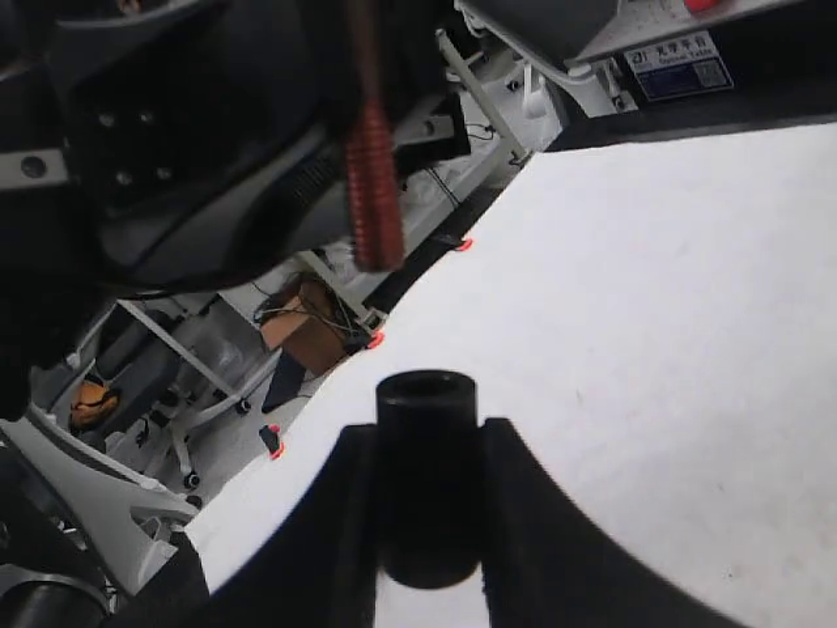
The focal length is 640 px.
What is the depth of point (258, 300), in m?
2.604
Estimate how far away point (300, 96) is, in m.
0.123
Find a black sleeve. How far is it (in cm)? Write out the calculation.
Position in the image: (425, 484)
Opposite edges: (427, 370), (434, 588)
Span in the image = sqrt((434 - 427)^2 + (588 - 370)^2) = 218 px
Physical span ≈ 3.7 cm
Depth = focal length * physical span / span in the image = 640 * 3.7 / 218 = 10.9 cm
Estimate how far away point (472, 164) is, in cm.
243.0
